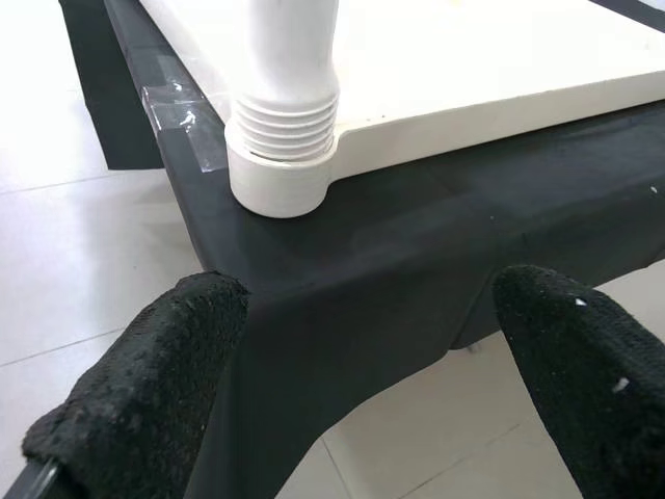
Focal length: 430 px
Relative to the camera, is the spot at pixel [147, 44] nearer than the spot at pixel [114, 149]?
Answer:
Yes.
distance from the ribbed socket @ [284, 131] to the spot at pixel [568, 143]? Round it. Tell me briefly.
Answer:
Around 25 centimeters.
What distance separates the ribbed socket @ [284, 131] from the camera? Round it. Tell me briefly.
Answer:
19 centimeters, roughly.
Give an estimate of the distance between the spot at pixel [388, 146] and the spot at pixel [114, 149]. Round it. Tell me briefly.
Answer:
Around 82 centimeters, point to point.
